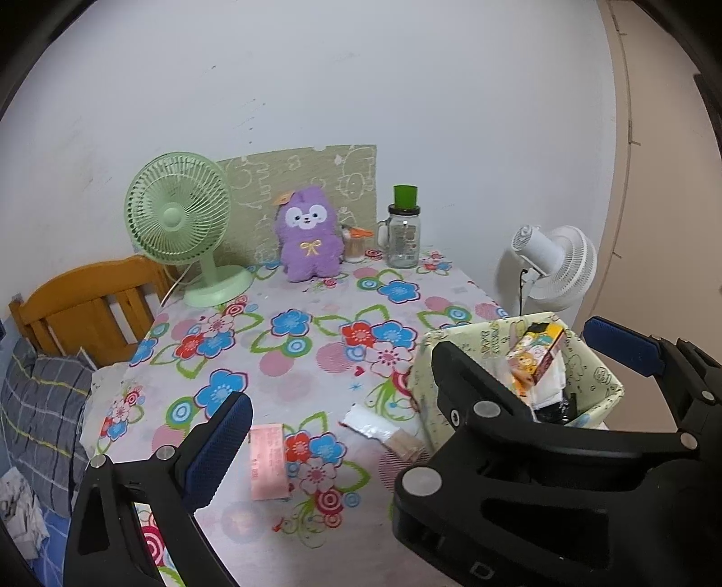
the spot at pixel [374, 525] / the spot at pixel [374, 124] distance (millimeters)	750
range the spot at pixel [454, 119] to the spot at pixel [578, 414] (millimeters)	727
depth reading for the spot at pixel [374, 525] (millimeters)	204
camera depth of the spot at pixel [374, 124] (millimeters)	563
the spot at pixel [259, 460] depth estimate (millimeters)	250
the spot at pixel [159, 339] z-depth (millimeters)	430
